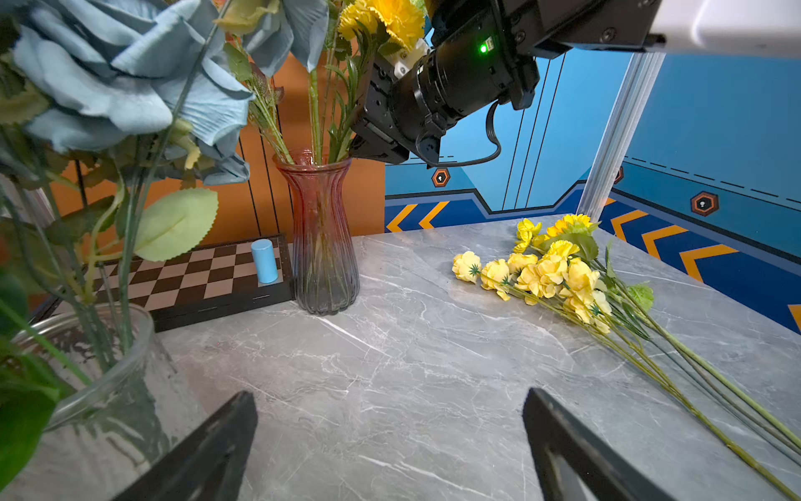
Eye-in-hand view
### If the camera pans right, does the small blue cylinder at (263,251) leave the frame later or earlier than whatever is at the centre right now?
Earlier

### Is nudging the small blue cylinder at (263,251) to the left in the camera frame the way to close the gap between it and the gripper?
No

